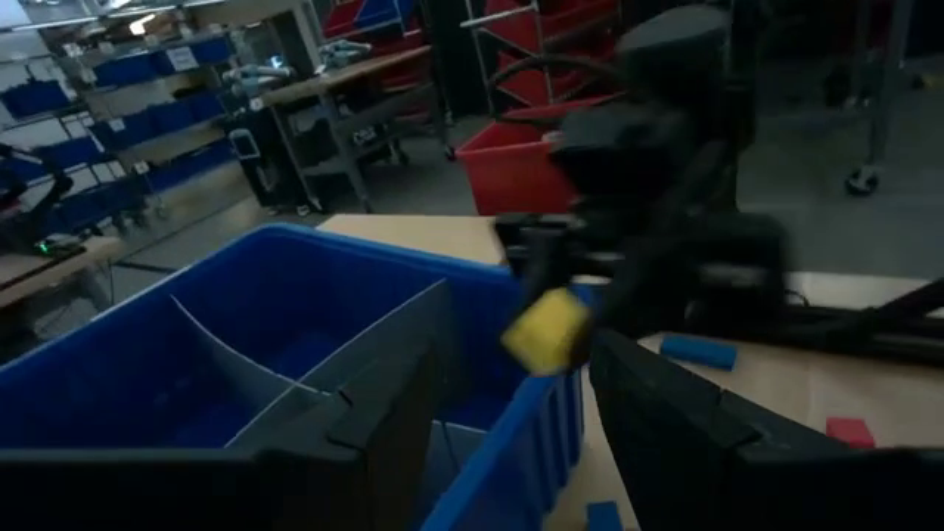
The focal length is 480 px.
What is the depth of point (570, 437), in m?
0.500
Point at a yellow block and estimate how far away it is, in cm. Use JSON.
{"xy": [539, 334], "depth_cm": 24.7}
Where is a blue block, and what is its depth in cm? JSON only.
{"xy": [686, 348], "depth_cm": 62.9}
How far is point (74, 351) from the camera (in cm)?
56.1
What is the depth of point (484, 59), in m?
3.030
